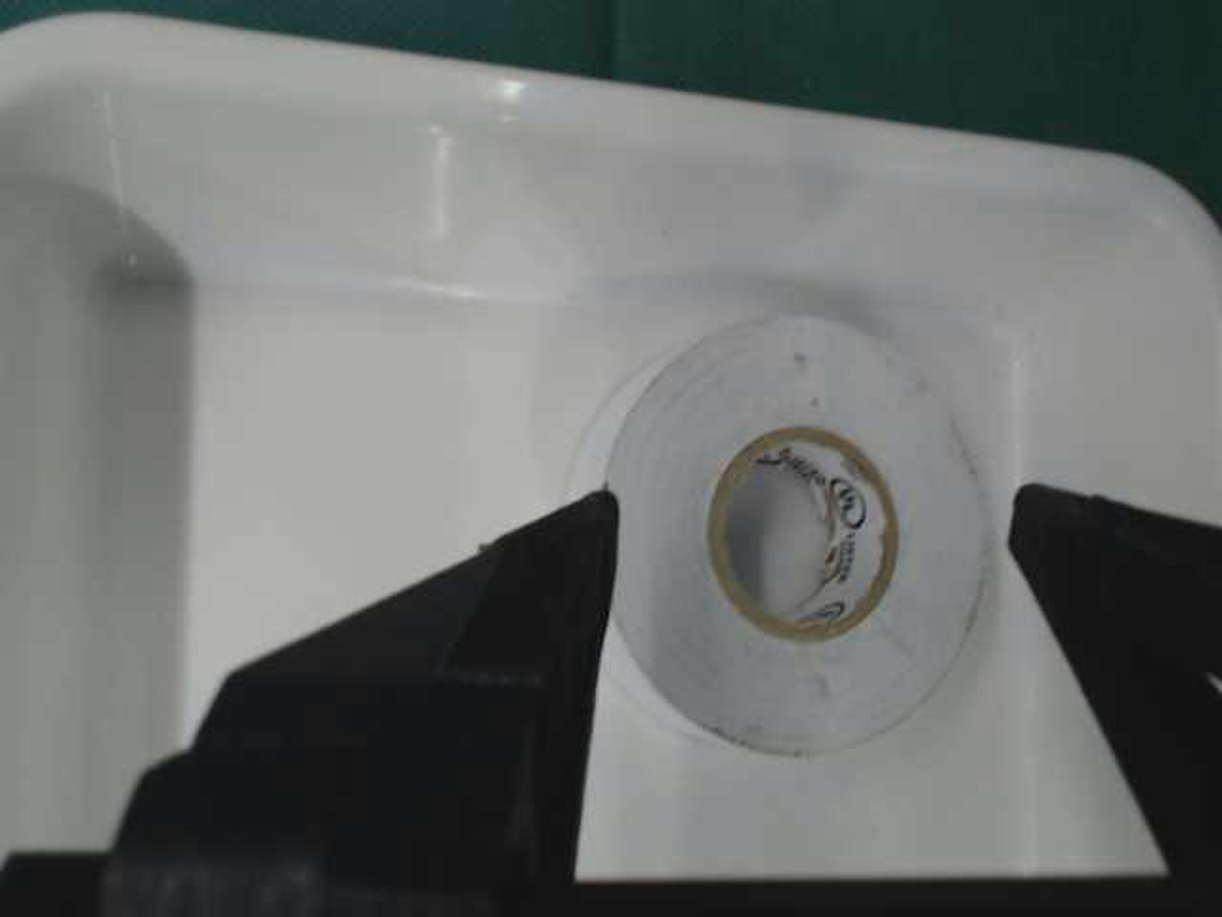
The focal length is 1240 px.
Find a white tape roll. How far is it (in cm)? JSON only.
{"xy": [799, 577], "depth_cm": 22.9}
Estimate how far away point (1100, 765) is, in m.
0.243
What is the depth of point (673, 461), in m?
0.204
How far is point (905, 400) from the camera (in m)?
0.217
